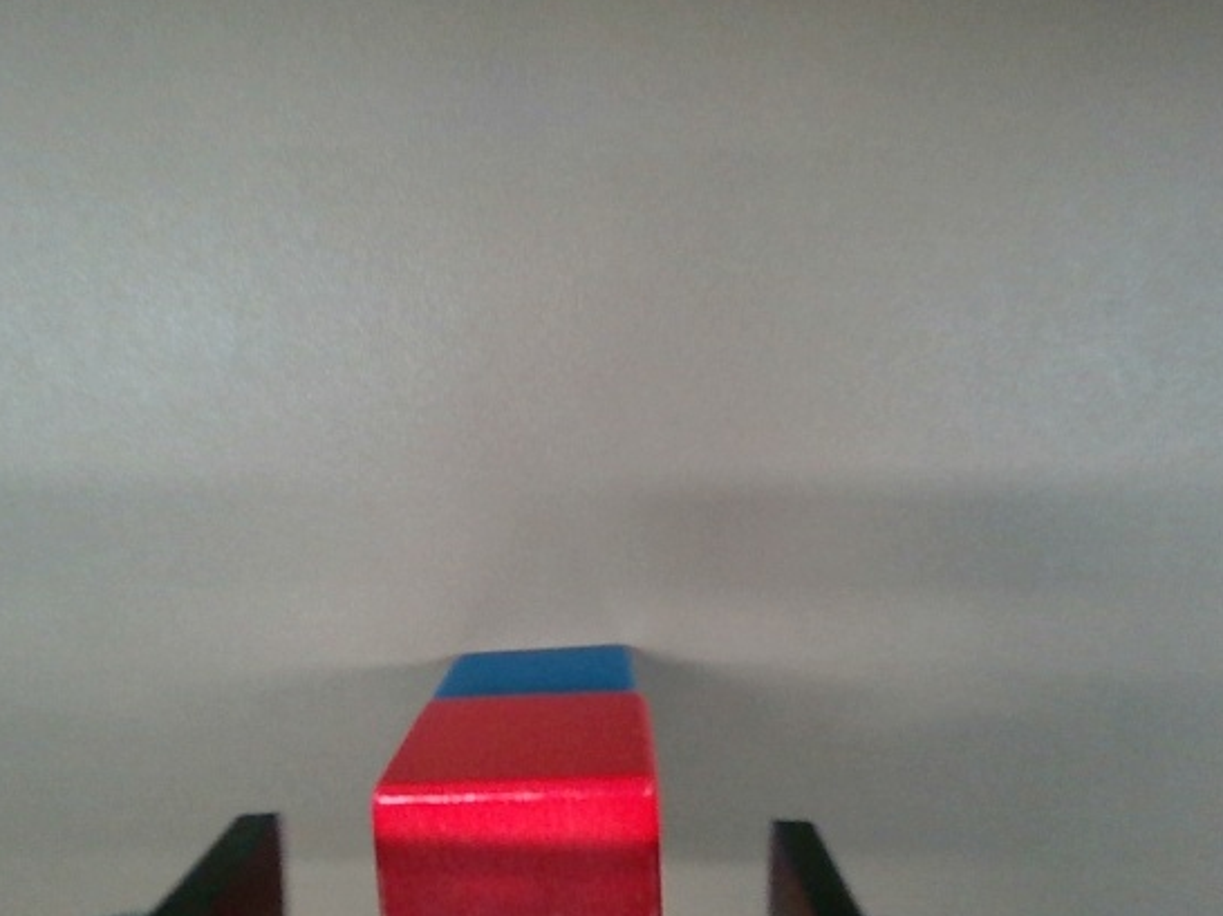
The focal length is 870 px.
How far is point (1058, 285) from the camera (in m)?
0.227
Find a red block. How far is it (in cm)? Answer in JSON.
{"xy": [523, 892], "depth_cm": 15.1}
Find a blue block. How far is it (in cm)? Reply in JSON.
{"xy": [536, 670], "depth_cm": 22.0}
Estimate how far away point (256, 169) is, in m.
0.226
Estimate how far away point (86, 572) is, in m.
0.239
